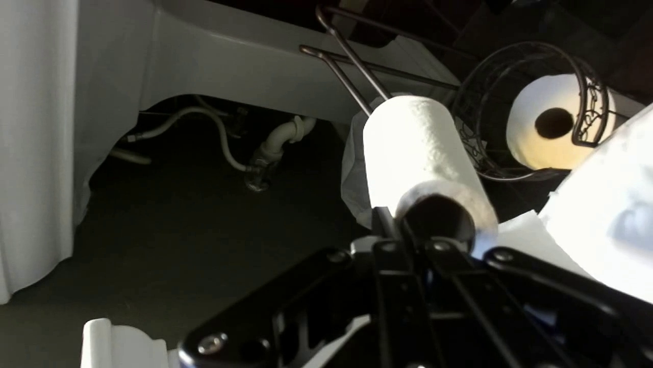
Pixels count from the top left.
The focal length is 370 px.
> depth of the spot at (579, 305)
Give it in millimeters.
approx. 101 mm
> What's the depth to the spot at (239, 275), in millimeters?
approx. 674 mm
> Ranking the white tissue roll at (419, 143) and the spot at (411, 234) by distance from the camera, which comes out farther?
the white tissue roll at (419, 143)
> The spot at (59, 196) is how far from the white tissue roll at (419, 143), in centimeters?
approx. 49 cm
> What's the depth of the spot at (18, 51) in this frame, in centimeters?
approx. 32 cm
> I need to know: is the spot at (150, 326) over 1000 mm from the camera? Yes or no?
no
